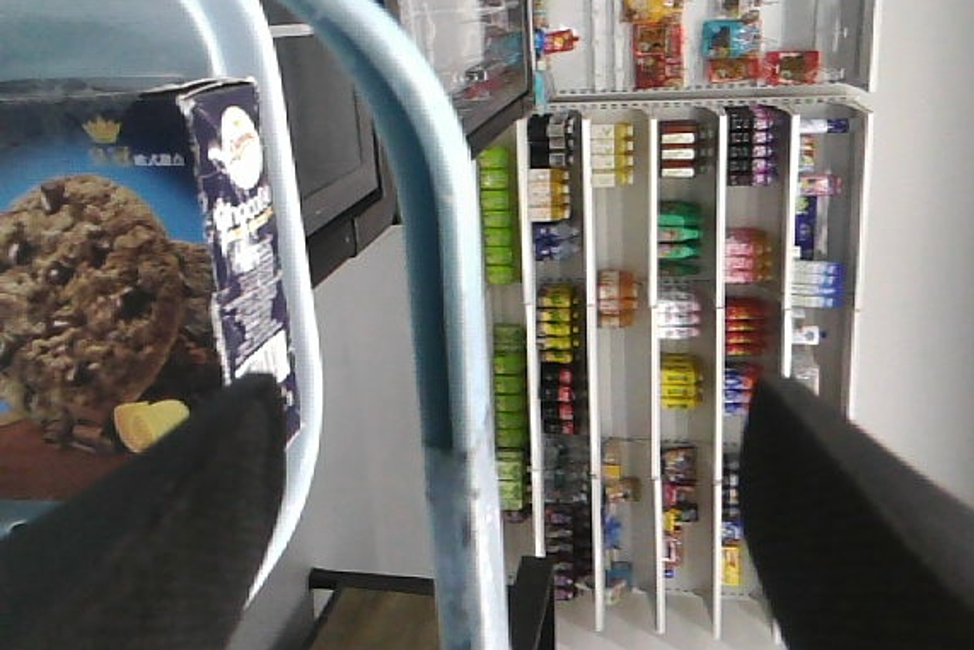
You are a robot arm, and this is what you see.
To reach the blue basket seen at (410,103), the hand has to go left.
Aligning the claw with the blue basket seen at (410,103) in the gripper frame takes 1.6 cm left and 4.4 cm up.
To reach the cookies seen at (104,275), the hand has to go left.
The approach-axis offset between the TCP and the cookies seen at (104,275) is 12.1 cm.
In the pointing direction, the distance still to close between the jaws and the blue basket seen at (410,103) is 1.4 cm.
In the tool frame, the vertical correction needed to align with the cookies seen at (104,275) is 3.2 cm down.
